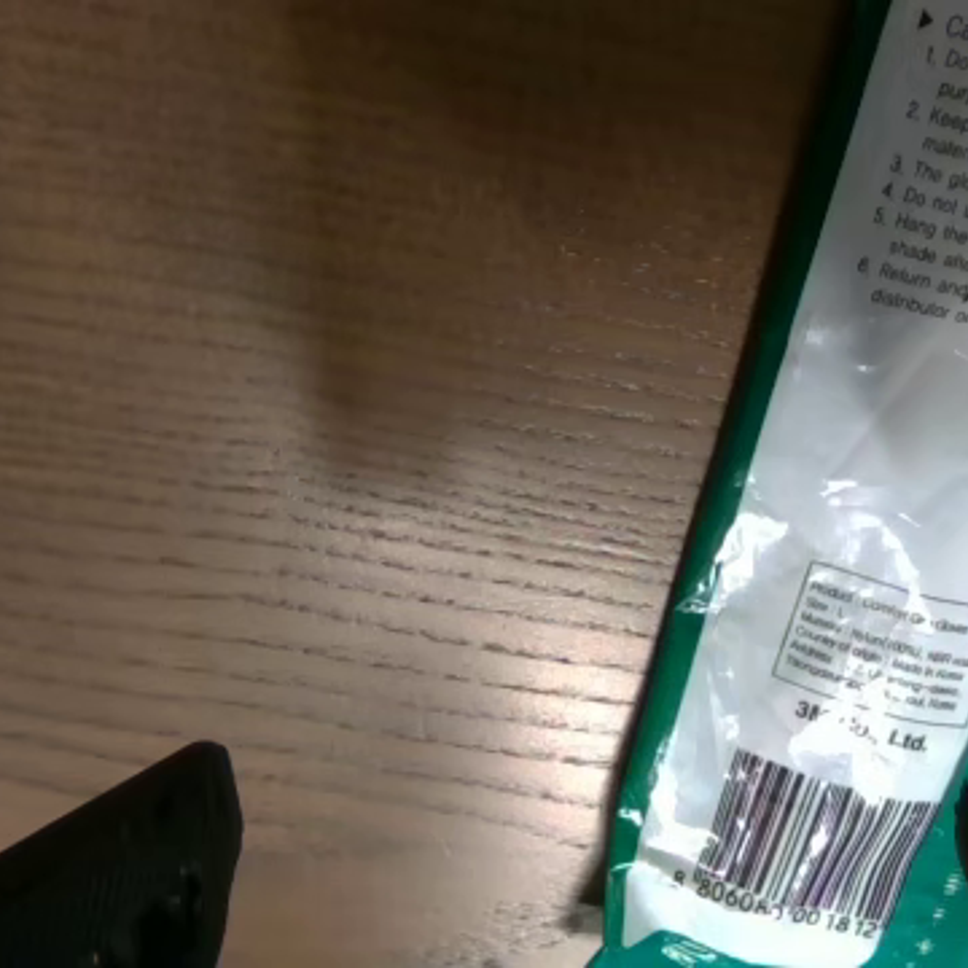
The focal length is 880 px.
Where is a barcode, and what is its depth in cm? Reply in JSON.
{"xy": [813, 848], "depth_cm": 15.2}
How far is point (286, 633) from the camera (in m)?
0.15
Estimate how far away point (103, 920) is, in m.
0.07
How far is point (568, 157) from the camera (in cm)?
12.3
